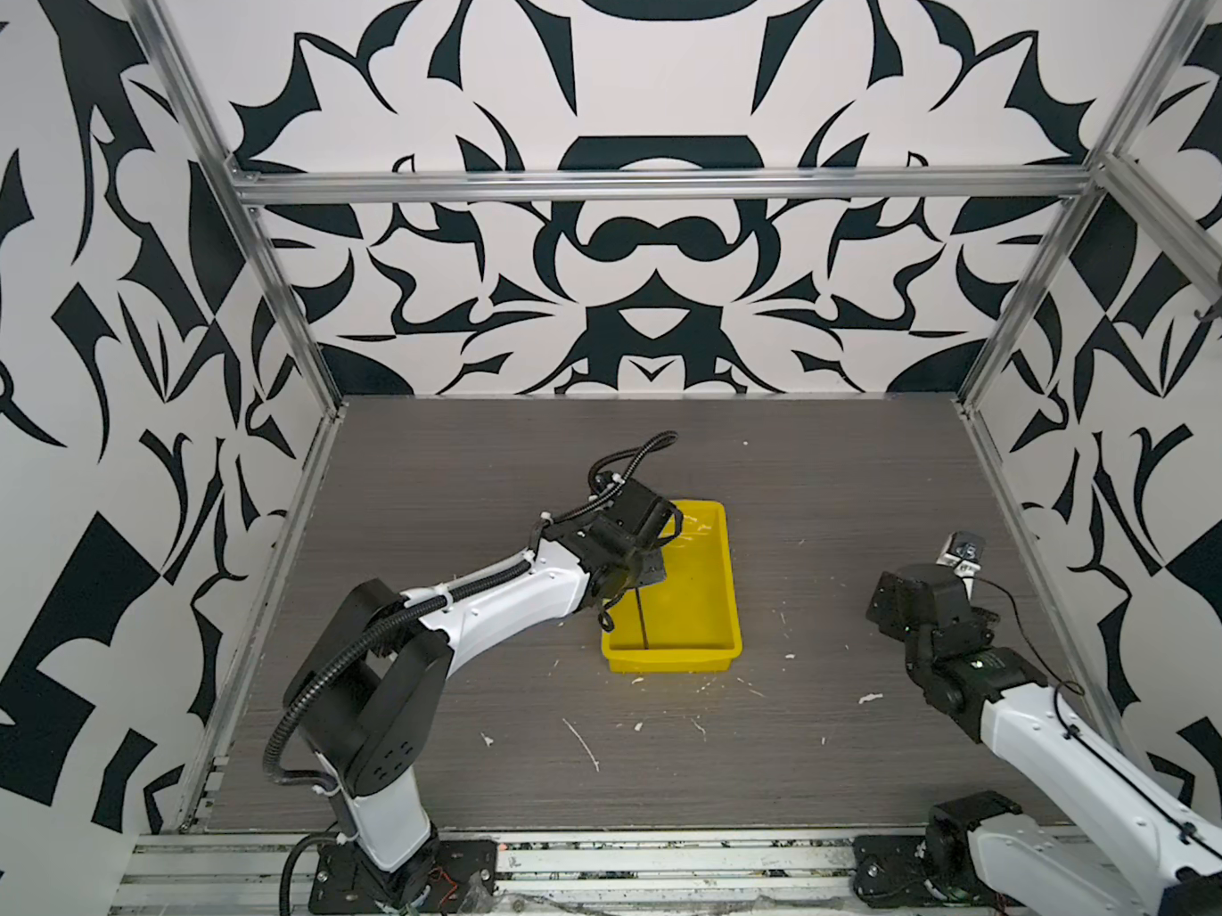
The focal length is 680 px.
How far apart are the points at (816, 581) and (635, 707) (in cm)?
32.7
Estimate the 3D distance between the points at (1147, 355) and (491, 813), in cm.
100.0
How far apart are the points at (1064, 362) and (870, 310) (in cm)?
29.9
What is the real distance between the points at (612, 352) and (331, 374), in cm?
51.9
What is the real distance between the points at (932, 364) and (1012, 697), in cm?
78.9
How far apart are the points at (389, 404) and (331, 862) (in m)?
0.757
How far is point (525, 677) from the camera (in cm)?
91.7
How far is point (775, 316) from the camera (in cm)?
115.9
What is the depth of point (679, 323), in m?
1.165
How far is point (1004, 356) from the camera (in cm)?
117.7
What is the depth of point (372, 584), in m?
0.499
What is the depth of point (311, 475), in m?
1.198
